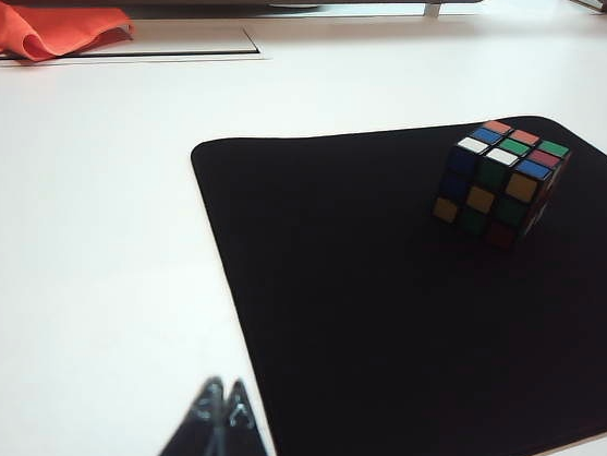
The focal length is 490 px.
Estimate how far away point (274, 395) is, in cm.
23.1
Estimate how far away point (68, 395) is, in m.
0.228
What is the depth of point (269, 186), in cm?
37.1
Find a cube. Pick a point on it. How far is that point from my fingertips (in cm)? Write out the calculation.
Where the fingertips would meet: pixel (225, 399), depth ≈ 9.5 cm
Cube: pixel (502, 171), depth ≈ 30.7 cm
Ahead = object depth - fingertip depth = 30.7 - 9.5 = 21.2 cm
Right of the fingertips ≈ 15.0 cm
Down from the fingertips ≈ -5.6 cm
Total distance = sqrt(ahead^2 + right^2 + down^2) = sqrt(21.2^2 + 15.0^2 + (-5.6)^2) = 26.6 cm
